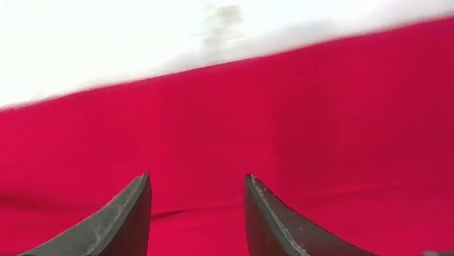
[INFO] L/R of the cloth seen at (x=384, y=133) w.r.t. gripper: right
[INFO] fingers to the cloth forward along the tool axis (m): 0.055
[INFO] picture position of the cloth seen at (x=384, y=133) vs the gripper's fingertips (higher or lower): higher
